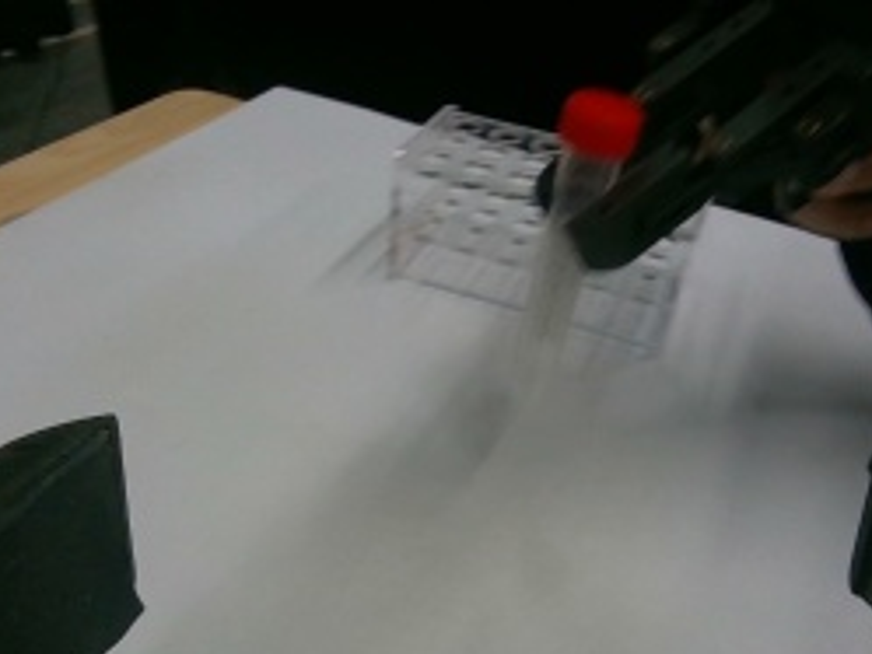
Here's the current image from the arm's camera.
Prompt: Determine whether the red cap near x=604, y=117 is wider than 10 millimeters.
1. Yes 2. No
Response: 1

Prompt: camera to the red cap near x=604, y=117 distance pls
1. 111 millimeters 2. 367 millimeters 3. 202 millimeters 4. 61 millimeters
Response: 3

